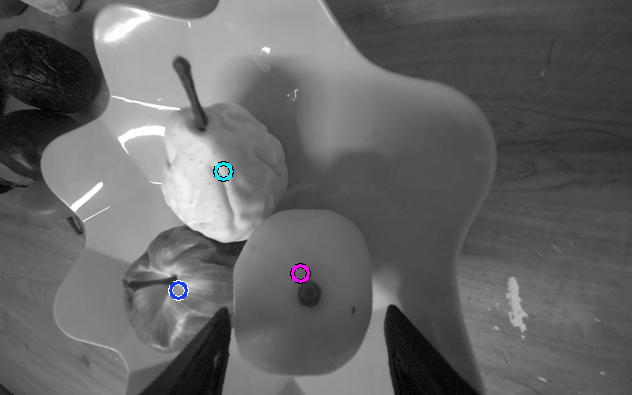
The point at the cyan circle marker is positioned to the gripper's left.
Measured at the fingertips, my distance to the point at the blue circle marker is 64 millimeters.
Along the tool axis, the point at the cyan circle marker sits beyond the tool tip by 19 millimeters.
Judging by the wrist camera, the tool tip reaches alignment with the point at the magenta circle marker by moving up.
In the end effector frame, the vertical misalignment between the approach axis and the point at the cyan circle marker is 55 millimeters up.
